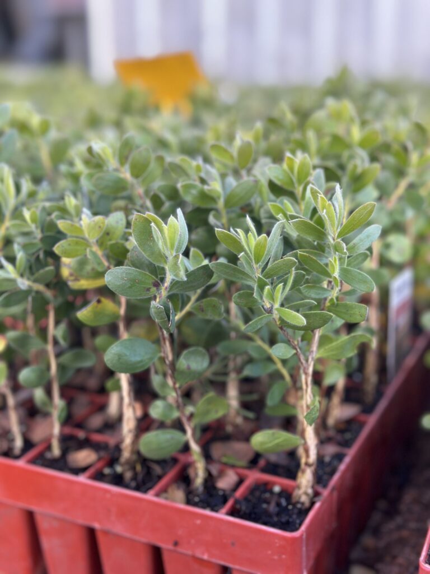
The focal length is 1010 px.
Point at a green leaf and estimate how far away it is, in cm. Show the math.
Pixel: (343, 347)
Endpoints: (317, 356), (371, 337)
Span in the image = sqrt((371 - 317)**2 + (356 - 337)**2) = 57 px
Physical span ~ 3.1 cm
Distance from the camera = focal length * physical span / span in the image = 1010 * 3.1 / 57 = 54.9 cm
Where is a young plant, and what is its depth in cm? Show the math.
Pixel: (288, 303)
Endpoints: (300, 503), (309, 186)
Span in the image = sqrt((309 - 300)**2 + (503 - 186)**2) = 317 px
Physical span ~ 15.9 cm
Distance from the camera = focal length * physical span / span in the image = 1010 * 15.9 / 317 = 50.7 cm
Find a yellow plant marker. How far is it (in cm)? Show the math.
Pixel: (164, 78)
Endpoints: (116, 68), (205, 82)
Span in the image = sqrt((205 - 116)**2 + (82 - 68)**2) = 90 px
Physical span ~ 9.0 cm
Distance from the camera = focal length * physical span / span in the image = 1010 * 9.0 / 90 = 101.0 cm
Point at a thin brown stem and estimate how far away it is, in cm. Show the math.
Pixel: (126, 408)
Endpoints: (121, 296), (130, 477)
Span in the image = sqrt((130 - 121)**2 + (477 - 296)**2) = 181 px
Physical span ~ 10.7 cm
Distance from the camera = focal length * physical span / span in the image = 1010 * 10.7 / 181 = 59.7 cm
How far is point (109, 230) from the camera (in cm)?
54.8
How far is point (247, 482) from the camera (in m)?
0.586
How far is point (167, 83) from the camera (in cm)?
101.2
